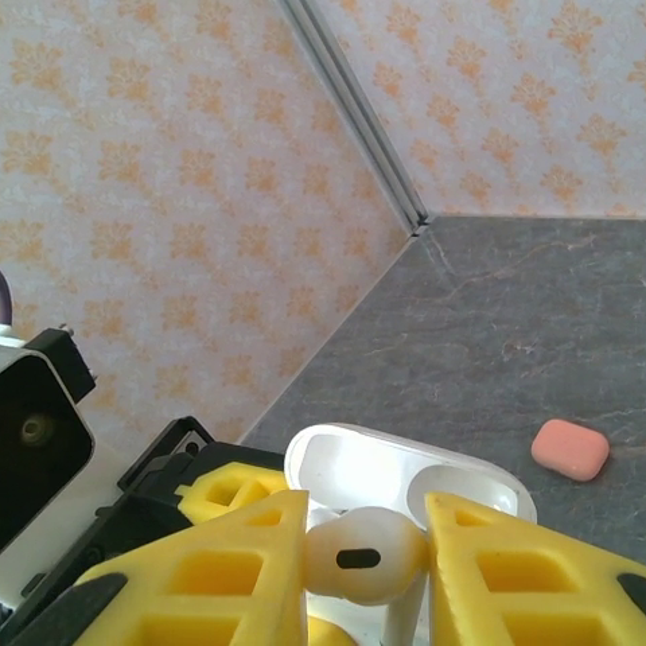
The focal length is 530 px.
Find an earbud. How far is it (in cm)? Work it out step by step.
Position in the image: (366, 555)
Opposite edges: (366, 508), (366, 604)
Span in the image = 604 − 508 = 96 px
Actual span ≈ 1.4 cm
Distance from the camera = focal length × actual span / span in the image = 530 × 1.4 / 96 = 7.7 cm
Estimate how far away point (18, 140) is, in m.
0.561
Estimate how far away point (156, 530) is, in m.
0.167
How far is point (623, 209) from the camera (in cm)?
65.3
